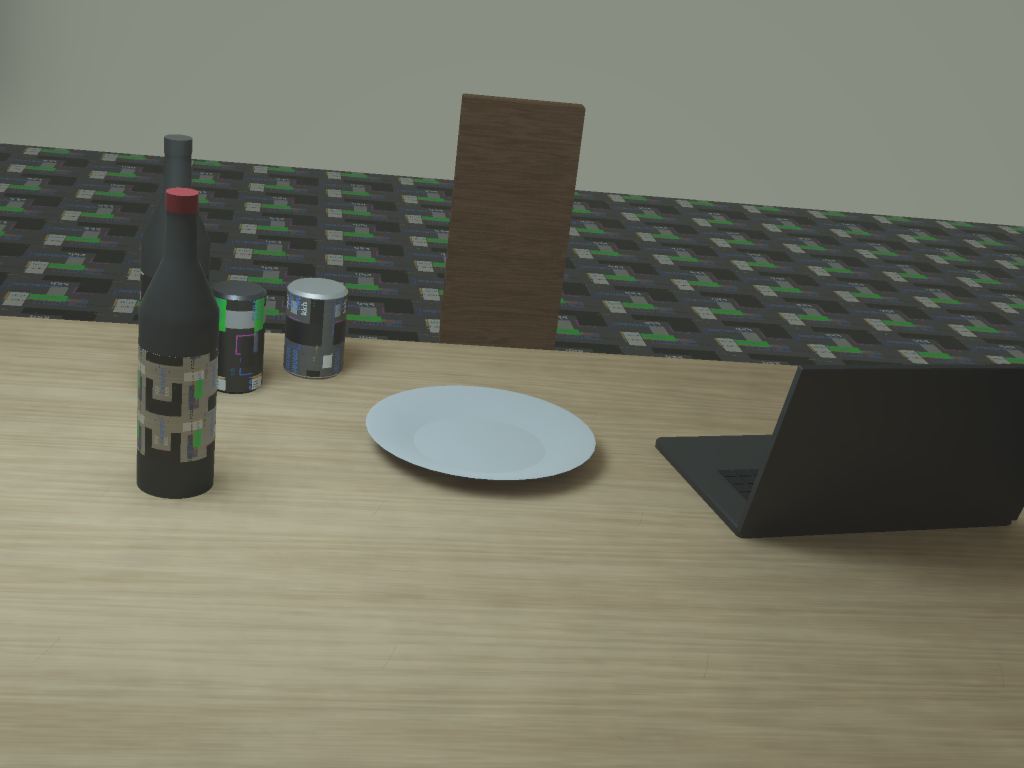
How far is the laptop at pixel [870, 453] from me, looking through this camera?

138 cm.

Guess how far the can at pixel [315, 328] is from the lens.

166 cm.

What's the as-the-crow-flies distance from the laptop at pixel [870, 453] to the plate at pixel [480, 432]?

45 cm.

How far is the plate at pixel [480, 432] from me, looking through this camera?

158 cm.

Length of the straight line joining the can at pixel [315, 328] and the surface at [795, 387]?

63 cm.

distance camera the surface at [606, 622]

123 cm.

